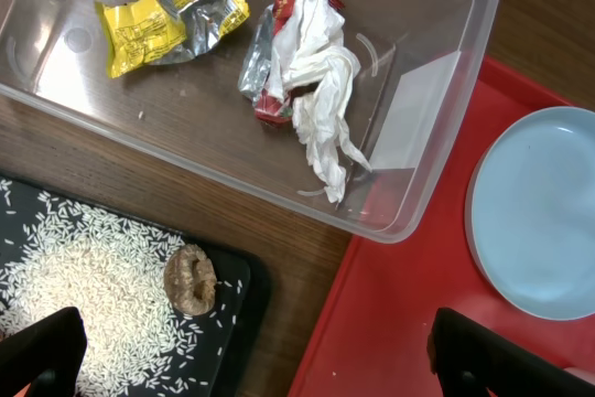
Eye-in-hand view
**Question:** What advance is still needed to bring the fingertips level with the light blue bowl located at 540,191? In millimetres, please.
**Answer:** The light blue bowl located at 540,191: 227 millimetres.

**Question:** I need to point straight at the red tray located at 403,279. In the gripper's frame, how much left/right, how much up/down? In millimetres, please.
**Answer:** Shift 124 millimetres right and 125 millimetres down.

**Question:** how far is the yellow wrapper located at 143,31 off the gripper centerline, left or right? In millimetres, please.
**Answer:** Just about 82 millimetres left.

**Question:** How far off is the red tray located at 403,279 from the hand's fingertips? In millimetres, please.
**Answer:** I'd put it at 248 millimetres.

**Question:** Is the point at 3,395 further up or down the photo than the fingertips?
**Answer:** In the photo, the point at 3,395 appears further down.

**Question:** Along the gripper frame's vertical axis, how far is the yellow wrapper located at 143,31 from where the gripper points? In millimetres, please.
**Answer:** 69 millimetres up.

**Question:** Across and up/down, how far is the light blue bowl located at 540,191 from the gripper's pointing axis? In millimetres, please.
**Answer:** Go 259 millimetres right and 65 millimetres down.

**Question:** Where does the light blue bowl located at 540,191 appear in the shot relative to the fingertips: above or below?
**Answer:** The light blue bowl located at 540,191 appears above the fingertips in the shot.

